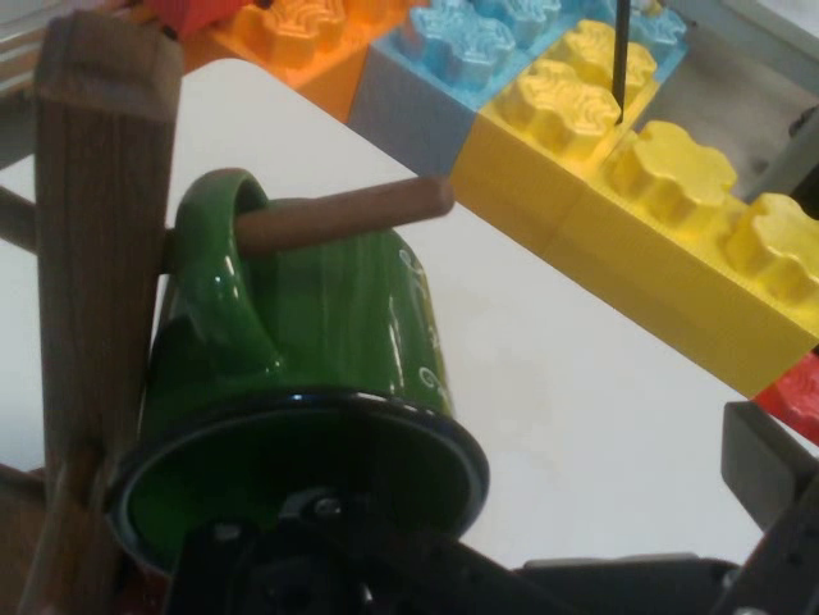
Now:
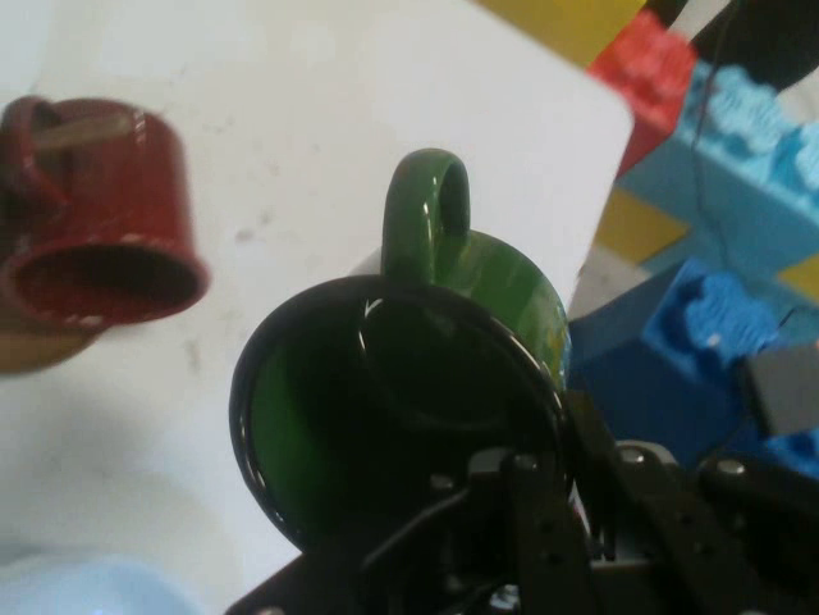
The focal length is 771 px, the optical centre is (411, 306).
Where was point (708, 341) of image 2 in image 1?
out of view
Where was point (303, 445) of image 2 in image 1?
out of view
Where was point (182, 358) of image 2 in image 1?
out of view
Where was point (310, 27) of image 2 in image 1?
[475, 354]
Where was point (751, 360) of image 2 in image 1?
out of view
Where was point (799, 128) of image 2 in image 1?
out of view
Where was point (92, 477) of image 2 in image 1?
out of view
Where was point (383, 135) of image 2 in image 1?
[554, 484]
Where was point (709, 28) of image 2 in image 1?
out of view
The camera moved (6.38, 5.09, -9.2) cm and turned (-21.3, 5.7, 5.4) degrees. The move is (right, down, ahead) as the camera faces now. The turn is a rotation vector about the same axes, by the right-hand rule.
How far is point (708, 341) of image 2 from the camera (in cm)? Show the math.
In image 1: out of view, so can't triangulate
Depth ≈ 93.6 cm
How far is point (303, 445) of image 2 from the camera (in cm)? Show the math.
In image 1: out of view, so can't triangulate
Depth ≈ 21.2 cm
